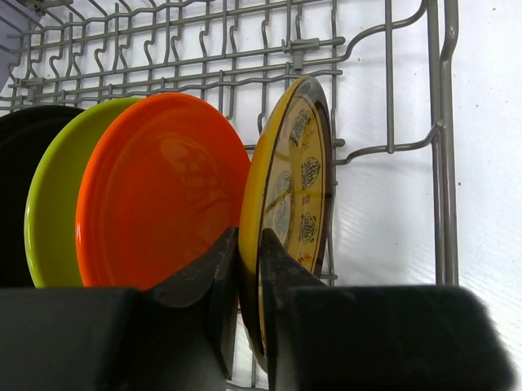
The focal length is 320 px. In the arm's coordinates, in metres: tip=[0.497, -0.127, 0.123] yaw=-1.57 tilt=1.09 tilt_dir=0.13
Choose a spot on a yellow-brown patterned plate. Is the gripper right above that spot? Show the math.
Yellow-brown patterned plate: pixel (287, 199)
Going straight down, the gripper lands at: (289, 244)
Error right in the picture ≈ 0.010 m
Error up in the picture ≈ 0.024 m
Picture right, in the arm's axes = (cos(yaw), sin(yaw)) = (cos(-1.57), sin(-1.57)) = (0.001, -1.000)
Picture up, in the arm's axes = (-sin(yaw), cos(yaw)) = (1.000, 0.001)
Move = error right * picture right + error up * picture up = 0.010 * (0.001, -1.000) + 0.024 * (1.000, 0.001) = (0.024, -0.010) m
New position = tip + move = (0.497, -0.127) + (0.024, -0.010) = (0.521, -0.137) m
Distance to move = sqrt(0.024^2 + (-0.010)^2) = 0.026 m
Lined up (within 0.02 m)? 0.026 >= 0.02, so no
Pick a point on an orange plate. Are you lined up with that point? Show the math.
Orange plate: pixel (161, 189)
Going straight down, the gripper lands at: (289, 244)
Error right in the picture ≈ -0.053 m
Error up in the picture ≈ 0.027 m
Picture right, in the arm's axes = (cos(yaw), sin(yaw)) = (cos(-1.57), sin(-1.57)) = (0.001, -1.000)
Picture up, in the arm's axes = (-sin(yaw), cos(yaw)) = (1.000, 0.001)
Move = error right * picture right + error up * picture up = -0.053 * (0.001, -1.000) + 0.027 * (1.000, 0.001) = (0.027, 0.053) m
New position = tip + move = (0.497, -0.127) + (0.027, 0.053) = (0.524, -0.074) m
Distance to move = sqrt(0.027^2 + 0.053^2) = 0.059 m
Lined up (within 0.02 m)? 0.059 >= 0.02, so no
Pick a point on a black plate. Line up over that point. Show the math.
Black plate: pixel (28, 129)
Going straight down, the gripper lands at: (289, 244)
Error right in the picture ≈ -0.133 m
Error up in the picture ≈ 0.064 m
Picture right, in the arm's axes = (cos(yaw), sin(yaw)) = (cos(-1.57), sin(-1.57)) = (0.001, -1.000)
Picture up, in the arm's axes = (-sin(yaw), cos(yaw)) = (1.000, 0.001)
Move = error right * picture right + error up * picture up = -0.133 * (0.001, -1.000) + 0.064 * (1.000, 0.001) = (0.064, 0.133) m
New position = tip + move = (0.497, -0.127) + (0.064, 0.133) = (0.561, 0.006) m
Distance to move = sqrt(0.064^2 + 0.133^2) = 0.148 m
Lined up before moving (within 0.02 m)? 0.148 >= 0.02, so no
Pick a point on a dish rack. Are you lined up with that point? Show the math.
Dish rack: pixel (66, 34)
Going straight down, the gripper lands at: (289, 244)
Error right in the picture ≈ -0.240 m
Error up in the picture ≈ 0.232 m
Picture right, in the arm's axes = (cos(yaw), sin(yaw)) = (cos(-1.57), sin(-1.57)) = (0.001, -1.000)
Picture up, in the arm's axes = (-sin(yaw), cos(yaw)) = (1.000, 0.001)
Move = error right * picture right + error up * picture up = -0.240 * (0.001, -1.000) + 0.232 * (1.000, 0.001) = (0.232, 0.240) m
New position = tip + move = (0.497, -0.127) + (0.232, 0.240) = (0.729, 0.113) m
Distance to move = sqrt(0.232^2 + 0.240^2) = 0.334 m
Lined up (within 0.02 m)? 0.334 >= 0.02, so no
